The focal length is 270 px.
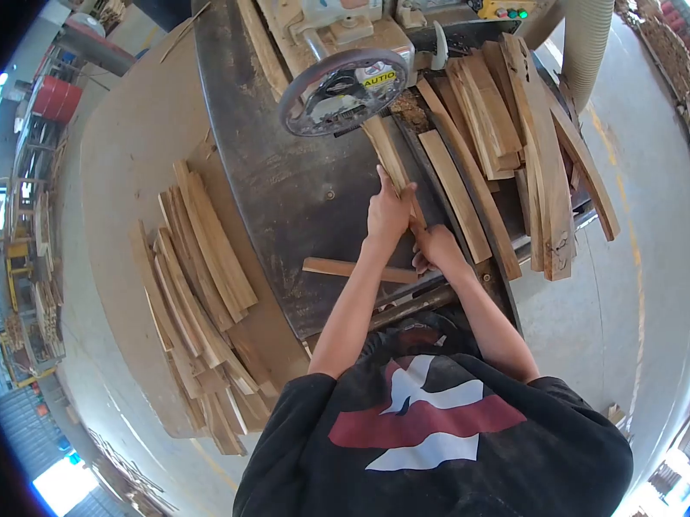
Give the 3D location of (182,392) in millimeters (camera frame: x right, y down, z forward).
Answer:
(-501, 403, 618)

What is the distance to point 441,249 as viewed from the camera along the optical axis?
436mm

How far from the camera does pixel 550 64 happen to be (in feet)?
3.585

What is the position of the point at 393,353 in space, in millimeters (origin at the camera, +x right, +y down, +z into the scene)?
(83, 169, 443)

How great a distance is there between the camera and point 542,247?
0.377 metres

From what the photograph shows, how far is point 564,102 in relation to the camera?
0.436 m

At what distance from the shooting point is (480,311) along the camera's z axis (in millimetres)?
394

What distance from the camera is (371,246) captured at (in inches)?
17.51

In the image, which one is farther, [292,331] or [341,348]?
[292,331]

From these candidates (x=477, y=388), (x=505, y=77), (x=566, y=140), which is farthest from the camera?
(x=566, y=140)

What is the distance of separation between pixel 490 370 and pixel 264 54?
27.43 inches

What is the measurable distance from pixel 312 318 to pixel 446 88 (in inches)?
23.25

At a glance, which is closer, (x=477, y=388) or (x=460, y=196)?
(x=477, y=388)

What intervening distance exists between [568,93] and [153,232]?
1233 millimetres

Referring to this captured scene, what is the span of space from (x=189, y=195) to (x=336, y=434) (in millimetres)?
597

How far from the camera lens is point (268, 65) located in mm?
414

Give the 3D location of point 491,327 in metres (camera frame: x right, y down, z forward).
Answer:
(0.240, 0.117, 0.380)

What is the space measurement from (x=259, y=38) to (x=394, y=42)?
0.305 metres

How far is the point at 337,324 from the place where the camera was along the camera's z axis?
40.4cm

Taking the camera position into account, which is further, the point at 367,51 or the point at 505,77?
the point at 505,77

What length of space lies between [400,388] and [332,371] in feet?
0.376

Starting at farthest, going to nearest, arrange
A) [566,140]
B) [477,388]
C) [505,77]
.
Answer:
1. [566,140]
2. [505,77]
3. [477,388]

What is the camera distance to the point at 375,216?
465 millimetres
